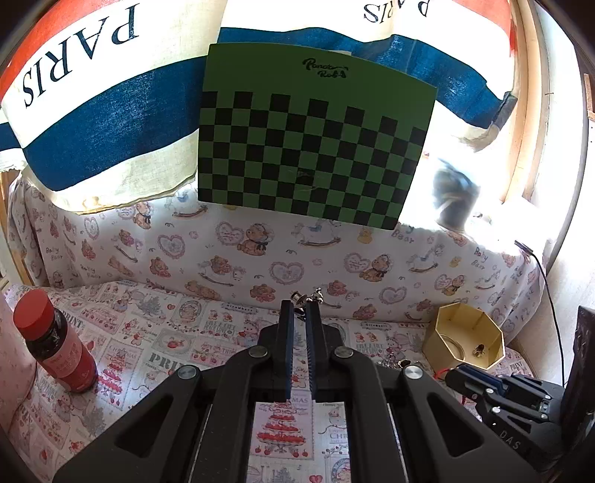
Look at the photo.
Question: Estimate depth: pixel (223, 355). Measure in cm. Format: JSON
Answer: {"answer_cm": 20.3}

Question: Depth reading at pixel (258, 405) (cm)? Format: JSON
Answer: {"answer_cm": 16.7}

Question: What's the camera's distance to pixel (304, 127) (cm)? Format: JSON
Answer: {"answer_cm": 14.4}

